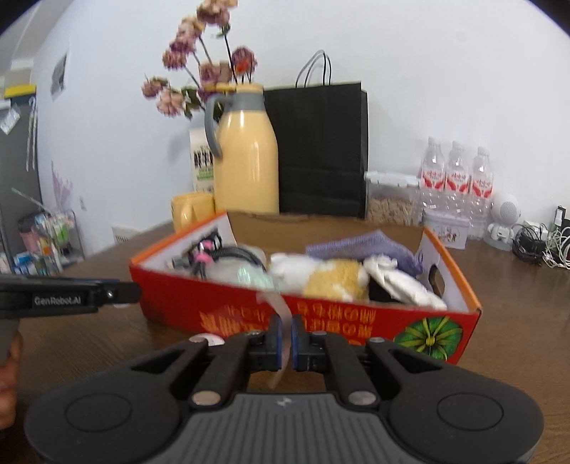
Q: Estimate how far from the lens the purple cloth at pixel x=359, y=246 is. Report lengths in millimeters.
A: 253 mm.
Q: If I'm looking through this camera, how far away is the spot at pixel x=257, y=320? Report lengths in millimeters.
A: 215 mm.
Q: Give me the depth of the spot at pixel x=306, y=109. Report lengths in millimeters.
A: 533 mm.
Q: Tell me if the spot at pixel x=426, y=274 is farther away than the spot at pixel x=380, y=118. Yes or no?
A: No.
